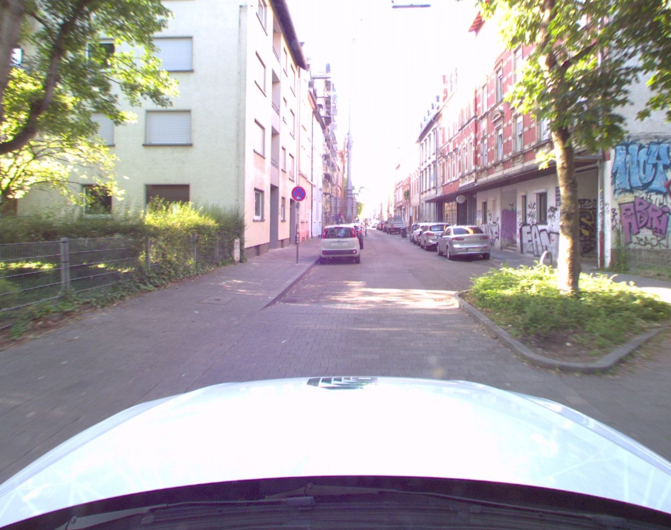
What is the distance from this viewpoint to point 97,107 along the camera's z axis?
22.5 feet

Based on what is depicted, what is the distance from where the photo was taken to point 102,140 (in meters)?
11.6

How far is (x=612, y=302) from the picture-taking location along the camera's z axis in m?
6.98

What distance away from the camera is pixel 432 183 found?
1812 inches

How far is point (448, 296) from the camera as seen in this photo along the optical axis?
9389mm

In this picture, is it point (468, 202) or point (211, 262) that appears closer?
point (211, 262)

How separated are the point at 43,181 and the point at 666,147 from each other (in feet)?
63.1

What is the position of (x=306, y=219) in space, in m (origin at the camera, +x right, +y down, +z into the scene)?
(-2.35, -3.74, 35.07)

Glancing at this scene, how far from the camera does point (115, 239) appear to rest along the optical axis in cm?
804

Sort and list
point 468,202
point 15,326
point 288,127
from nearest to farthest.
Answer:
point 15,326, point 288,127, point 468,202

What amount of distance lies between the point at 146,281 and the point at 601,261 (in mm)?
13175

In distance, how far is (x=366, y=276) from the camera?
1281cm

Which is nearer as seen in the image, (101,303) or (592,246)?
(101,303)

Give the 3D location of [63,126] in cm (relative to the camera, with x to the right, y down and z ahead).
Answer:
(-533, -266, 819)

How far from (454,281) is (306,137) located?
23.0 m

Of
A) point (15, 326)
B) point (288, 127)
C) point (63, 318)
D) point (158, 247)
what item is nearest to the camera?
point (15, 326)

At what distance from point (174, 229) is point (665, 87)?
9.62 meters

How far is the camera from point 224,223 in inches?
543

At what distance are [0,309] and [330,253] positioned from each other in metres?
12.0

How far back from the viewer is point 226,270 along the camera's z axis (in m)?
12.8

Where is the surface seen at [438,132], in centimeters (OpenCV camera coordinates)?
(1009, -1284, 4124)

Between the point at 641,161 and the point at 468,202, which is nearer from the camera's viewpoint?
the point at 641,161

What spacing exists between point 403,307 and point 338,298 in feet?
5.69
